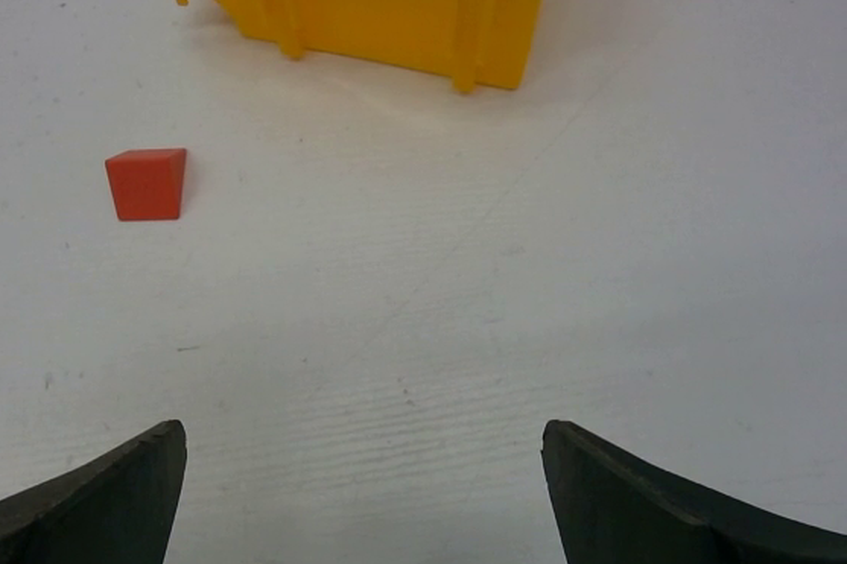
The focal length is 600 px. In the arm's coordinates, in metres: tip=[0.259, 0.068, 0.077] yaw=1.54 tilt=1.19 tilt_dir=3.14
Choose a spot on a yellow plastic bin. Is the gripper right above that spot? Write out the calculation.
Yellow plastic bin: pixel (463, 31)
Spot straight below the gripper: (386, 471)
Gap right in the image ≈ 0.036 m
Gap up in the image ≈ 0.182 m
Image right, in the arm's axes = (cos(yaw), sin(yaw)) = (cos(1.54), sin(1.54)) = (0.031, 1.000)
Image up, in the arm's axes = (-sin(yaw), cos(yaw)) = (-1.000, 0.031)
Move = gap right × image right + gap up × image up = 0.036 × (0.031, 1.000) + 0.182 × (-1.000, 0.031) = (-0.181, 0.042) m
Target = tip + move = (0.259, 0.068) + (-0.181, 0.042) = (0.078, 0.110) m
Length of the move = √((-0.181)² + 0.042²) = 0.186 m
Lined up (within 0.02 m)? 0.186 ≥ 0.02, so no
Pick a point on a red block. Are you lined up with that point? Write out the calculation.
Red block: pixel (145, 177)
Spot straight below the gripper: (386, 471)
Gap right in the image ≈ -0.108 m
Gap up in the image ≈ 0.132 m
Image right, in the arm's axes = (cos(yaw), sin(yaw)) = (cos(1.54), sin(1.54)) = (0.031, 1.000)
Image up, in the arm's axes = (-sin(yaw), cos(yaw)) = (-1.000, 0.031)
Move = gap right × image right + gap up × image up = -0.108 × (0.031, 1.000) + 0.132 × (-1.000, 0.031) = (-0.135, -0.104) m
Target = tip + move = (0.259, 0.068) + (-0.135, -0.104) = (0.124, -0.036) m
Length of the move = √((-0.135)² + (-0.104)²) = 0.170 m
Lined up (within 0.02 m)? 0.170 ≥ 0.02, so no
